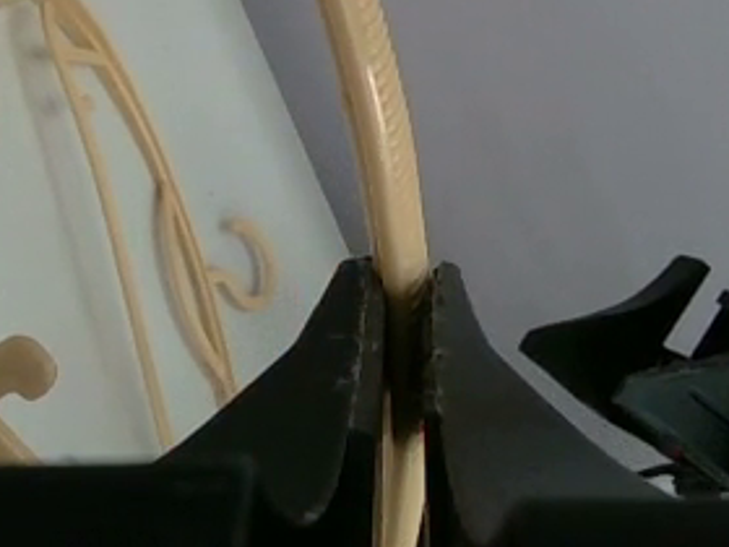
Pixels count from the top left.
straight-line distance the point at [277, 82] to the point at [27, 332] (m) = 0.42
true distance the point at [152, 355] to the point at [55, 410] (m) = 0.09
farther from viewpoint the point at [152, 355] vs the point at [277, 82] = point at [277, 82]
